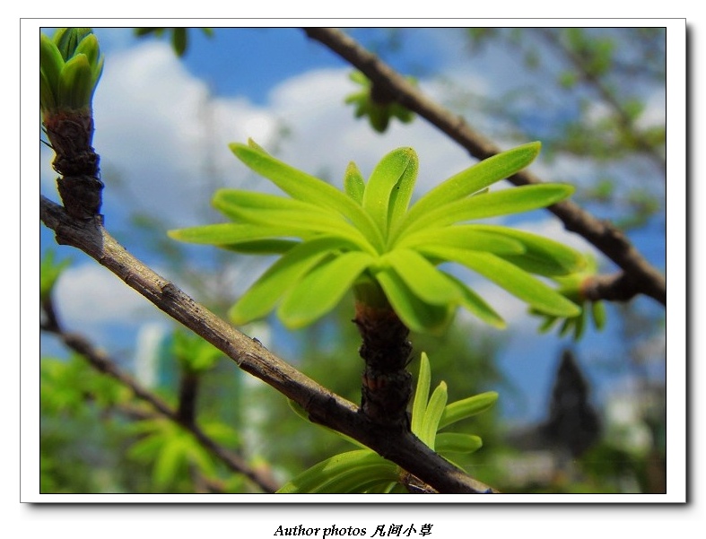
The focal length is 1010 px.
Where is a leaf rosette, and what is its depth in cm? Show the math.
Location: (388, 241)
Opposite edges: (169, 234), (582, 259)
Span in pixels = sqrt((582 - 169)**2 + (259 - 234)**2) = 414 px
True span ~ 3.9 cm
Distance from the camera = focal length * true span / span in pixels = 1010 * 3.9 / 414 = 9.5 cm
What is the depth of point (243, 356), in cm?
9.9
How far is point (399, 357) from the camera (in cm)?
10.0
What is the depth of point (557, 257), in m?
0.095
